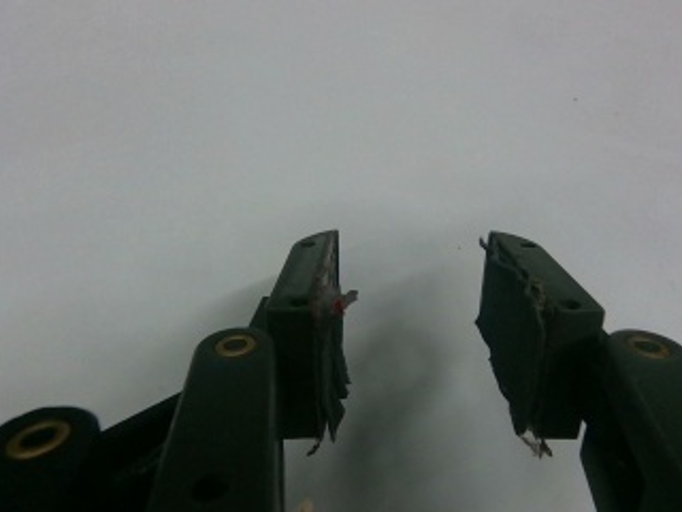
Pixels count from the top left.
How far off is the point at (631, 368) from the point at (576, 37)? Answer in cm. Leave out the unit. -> 17.5
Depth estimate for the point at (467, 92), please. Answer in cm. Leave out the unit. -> 17.0
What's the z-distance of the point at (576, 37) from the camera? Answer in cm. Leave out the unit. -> 18.7
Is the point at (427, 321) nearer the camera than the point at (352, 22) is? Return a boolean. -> true
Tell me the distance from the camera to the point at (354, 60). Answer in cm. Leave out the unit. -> 17.8
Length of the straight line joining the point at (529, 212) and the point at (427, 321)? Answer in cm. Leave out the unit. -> 5.1
